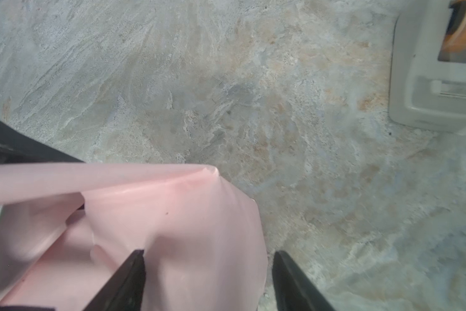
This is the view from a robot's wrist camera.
Question: fingers to the beige moulded-plastic tape dispenser @ (453, 50) how far
[meters] Number only.
Answer: 0.234

